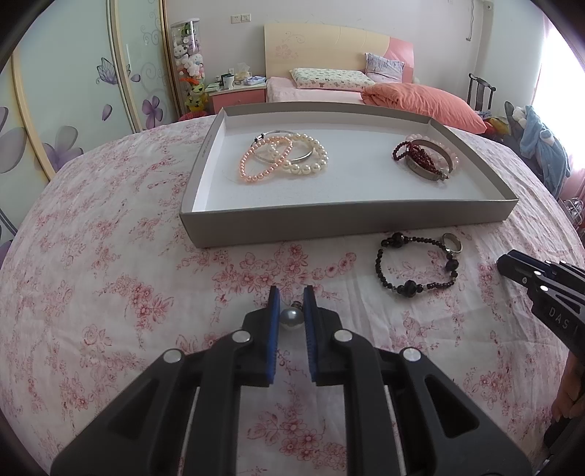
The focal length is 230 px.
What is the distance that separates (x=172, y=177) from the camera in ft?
0.692

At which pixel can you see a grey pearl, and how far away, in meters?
[291, 319], 0.116 meters

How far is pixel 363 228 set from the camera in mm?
152

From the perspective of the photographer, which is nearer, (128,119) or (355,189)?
(355,189)

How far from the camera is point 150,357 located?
3.95 inches

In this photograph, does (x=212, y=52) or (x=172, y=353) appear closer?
(x=172, y=353)

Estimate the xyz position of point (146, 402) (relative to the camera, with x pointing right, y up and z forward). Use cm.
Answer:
(-4.2, -4.8, 4.2)

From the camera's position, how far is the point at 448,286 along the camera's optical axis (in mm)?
130

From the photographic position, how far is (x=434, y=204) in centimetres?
13.8

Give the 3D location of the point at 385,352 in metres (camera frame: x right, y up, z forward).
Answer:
(0.033, -0.041, 0.068)

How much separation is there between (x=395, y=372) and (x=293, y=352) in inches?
2.46

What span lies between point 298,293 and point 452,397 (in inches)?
4.03

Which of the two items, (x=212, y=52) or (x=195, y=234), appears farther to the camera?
(x=212, y=52)

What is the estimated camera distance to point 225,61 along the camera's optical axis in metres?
1.501

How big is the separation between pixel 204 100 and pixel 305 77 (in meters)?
0.881

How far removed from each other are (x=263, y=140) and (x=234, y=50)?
2038 millimetres

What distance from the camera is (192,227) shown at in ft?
0.435

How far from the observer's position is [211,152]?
7.97 inches
